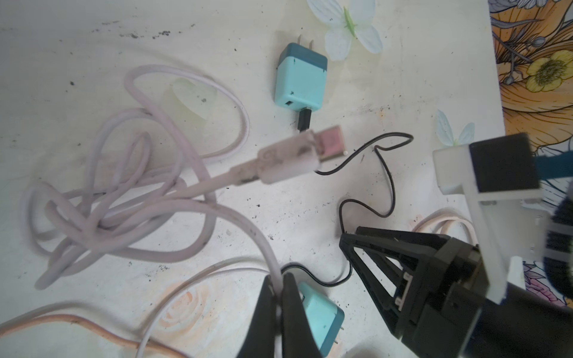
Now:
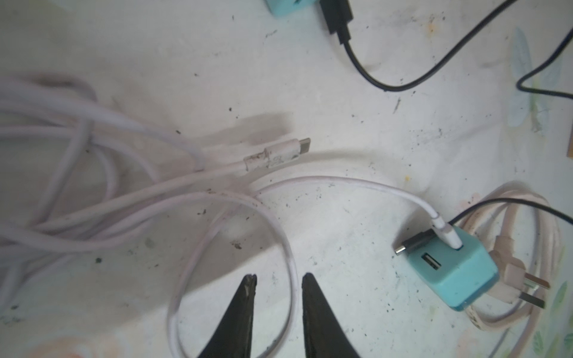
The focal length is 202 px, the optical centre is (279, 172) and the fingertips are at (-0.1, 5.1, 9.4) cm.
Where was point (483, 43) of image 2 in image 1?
[415, 120]
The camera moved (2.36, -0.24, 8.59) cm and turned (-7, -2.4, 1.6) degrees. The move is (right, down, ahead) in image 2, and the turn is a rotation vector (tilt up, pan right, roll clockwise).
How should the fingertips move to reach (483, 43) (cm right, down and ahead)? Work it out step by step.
In image 1: (415, 120)
Lens distortion: small
With the camera's turn undone = (415, 120) rotated by (7, 2.4, -1.6) degrees = (432, 86)
Disparity in x = 432 - 483 = -51 px
Pixels from centre = 432 - 279 = 153 px
Depth = (focal length * move right - pixels from centre * move ahead) / disparity = (202 * 2.36 - 153 * 8.59) / (-51) = (476.72 - 1314.27) / (-51) = -837.55 / (-51) = 16.4 cm
Right of the camera: about 16.6 cm
Down from the camera: about -9.9 cm
From the fingertips = (right, down, depth) - fingertips = (16.6, -9.9, 16.4) - (-0.1, 5.1, 9.4) = (16.7, -15.0, 7.0) cm
Between the fingers? no
